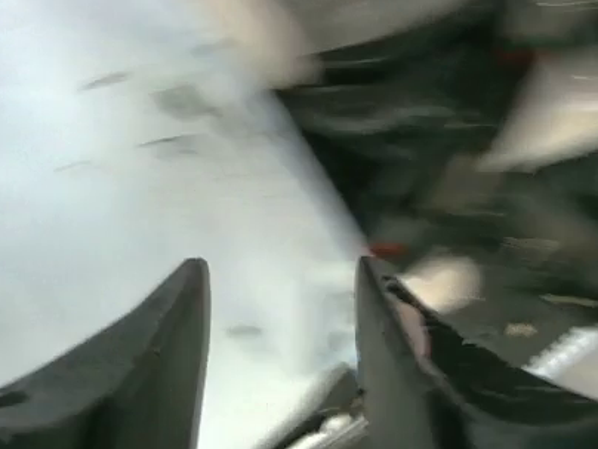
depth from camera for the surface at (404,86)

0.184 m

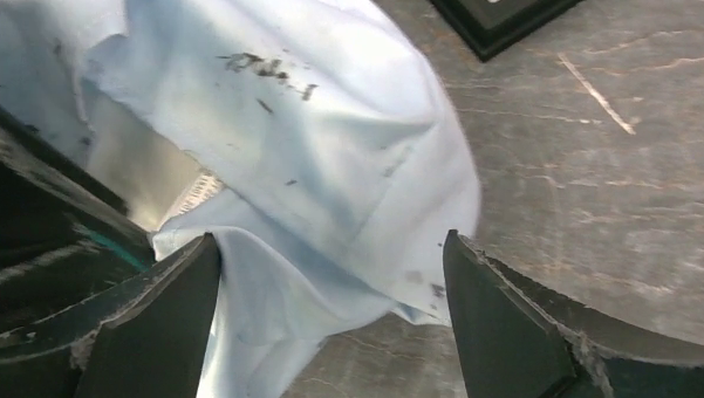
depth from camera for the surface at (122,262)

0.161 m

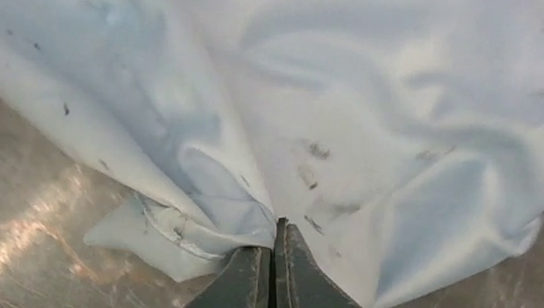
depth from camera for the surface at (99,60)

0.192 m

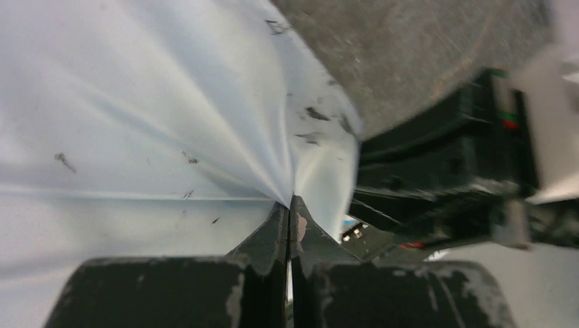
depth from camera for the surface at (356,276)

0.032 m

